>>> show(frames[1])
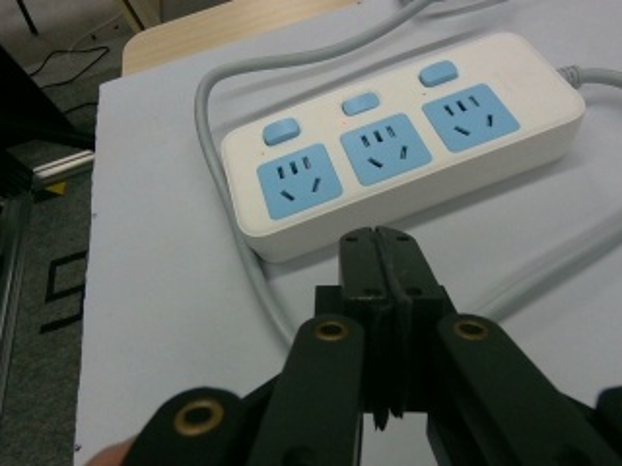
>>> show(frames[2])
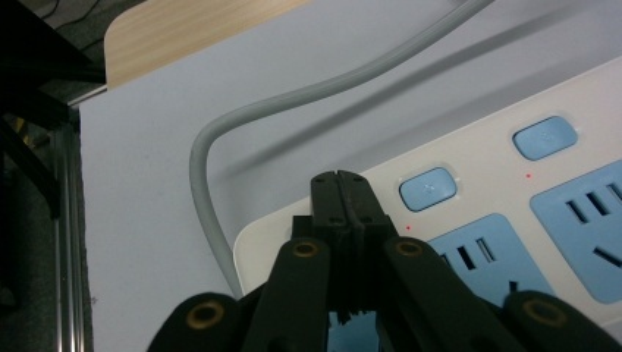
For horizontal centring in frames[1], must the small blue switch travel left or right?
left
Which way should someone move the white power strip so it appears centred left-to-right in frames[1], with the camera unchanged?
left
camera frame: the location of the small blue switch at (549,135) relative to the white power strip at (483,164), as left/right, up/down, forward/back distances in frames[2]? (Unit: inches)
right by 0.8, up by 0.4, back by 0.1
